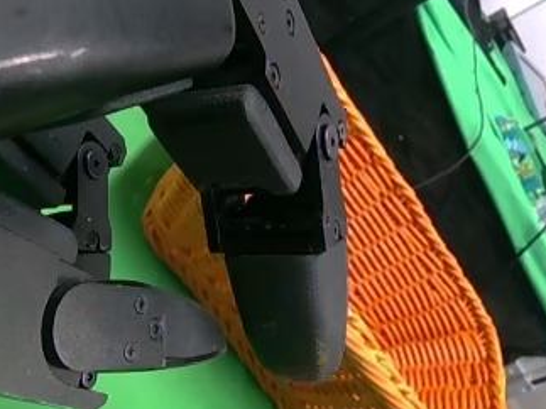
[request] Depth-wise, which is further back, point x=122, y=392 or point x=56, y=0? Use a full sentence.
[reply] Measured from the camera, the farther of point x=122, y=392 and point x=56, y=0 is point x=122, y=392.
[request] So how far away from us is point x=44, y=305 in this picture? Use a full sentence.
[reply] The range from the camera to point x=44, y=305 is 9.9 cm.
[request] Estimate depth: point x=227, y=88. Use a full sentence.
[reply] Measured from the camera, point x=227, y=88 is 11.1 cm away.
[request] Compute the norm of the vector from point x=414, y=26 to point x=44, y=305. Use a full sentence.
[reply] Point x=414, y=26 and point x=44, y=305 are 81.8 cm apart.
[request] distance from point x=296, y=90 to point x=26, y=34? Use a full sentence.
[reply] Measured point to point, point x=296, y=90 and point x=26, y=34 are 6.5 cm apart.
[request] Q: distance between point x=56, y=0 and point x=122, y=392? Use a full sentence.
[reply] Point x=56, y=0 and point x=122, y=392 sit about 25.1 cm from each other.
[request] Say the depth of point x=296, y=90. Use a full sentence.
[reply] The distance from the camera to point x=296, y=90 is 12.3 cm.
